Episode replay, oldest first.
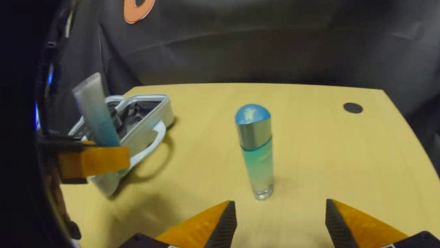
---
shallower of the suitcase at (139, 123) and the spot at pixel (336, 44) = the suitcase at (139, 123)
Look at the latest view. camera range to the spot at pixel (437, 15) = 320 millimeters
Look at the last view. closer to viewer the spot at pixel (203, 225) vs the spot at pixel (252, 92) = the spot at pixel (203, 225)
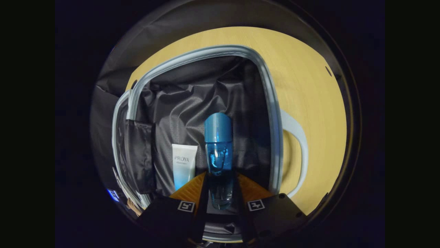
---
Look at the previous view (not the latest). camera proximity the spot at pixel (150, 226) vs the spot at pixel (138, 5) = the spot at pixel (150, 226)
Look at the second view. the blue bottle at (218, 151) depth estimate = 129 millimeters
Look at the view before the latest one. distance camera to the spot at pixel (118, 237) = 258 millimeters
